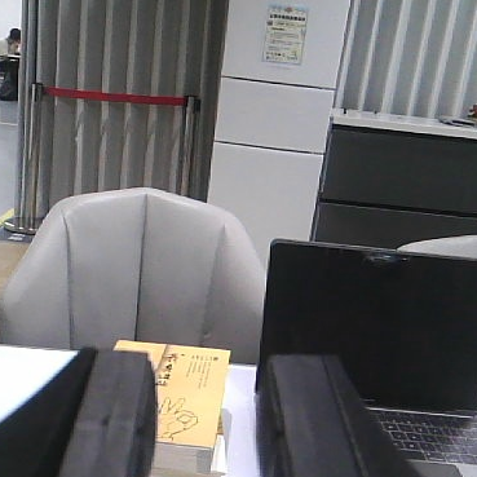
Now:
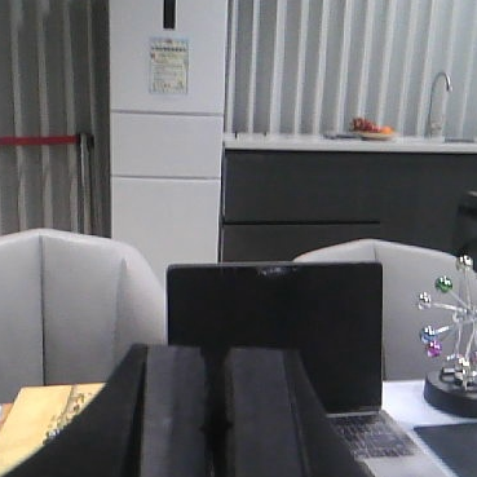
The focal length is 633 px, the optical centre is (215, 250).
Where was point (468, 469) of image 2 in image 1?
out of view
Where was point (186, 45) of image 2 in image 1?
[306, 15]
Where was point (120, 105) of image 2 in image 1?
[231, 71]
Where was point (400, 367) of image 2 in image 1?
out of view
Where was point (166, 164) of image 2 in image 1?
[269, 135]
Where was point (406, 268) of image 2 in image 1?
out of view
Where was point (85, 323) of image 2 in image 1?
[181, 285]
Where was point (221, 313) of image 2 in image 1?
[322, 293]
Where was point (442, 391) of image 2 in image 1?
out of view
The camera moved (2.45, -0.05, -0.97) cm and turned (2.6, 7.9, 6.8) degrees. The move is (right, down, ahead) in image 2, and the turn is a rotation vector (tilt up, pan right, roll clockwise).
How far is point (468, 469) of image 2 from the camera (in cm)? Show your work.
Match in image 1: out of view, so can't triangulate
Depth by eye ≈ 76.4 cm
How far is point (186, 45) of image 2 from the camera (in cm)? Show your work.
Match in image 1: (306, 15)
Lens distortion: small
Without the rotation = (306, 15) rotated by (-2.6, -7.9, -6.8) degrees = (192, 45)
Parallax in x = 192 − 186 = 6 px, too small to triangulate
Depth by eye ≈ 319.1 cm
